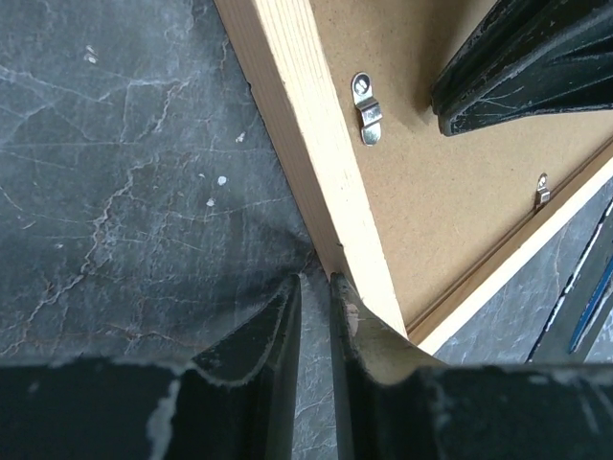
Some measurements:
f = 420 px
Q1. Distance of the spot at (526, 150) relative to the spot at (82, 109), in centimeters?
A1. 18.5 cm

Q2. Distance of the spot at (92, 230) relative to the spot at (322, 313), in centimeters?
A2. 9.1 cm

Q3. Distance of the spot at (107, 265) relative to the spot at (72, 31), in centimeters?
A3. 5.8 cm

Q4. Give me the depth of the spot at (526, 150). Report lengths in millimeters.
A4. 194 mm

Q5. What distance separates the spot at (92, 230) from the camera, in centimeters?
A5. 10.8 cm

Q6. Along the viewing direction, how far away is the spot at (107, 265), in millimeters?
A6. 113 mm

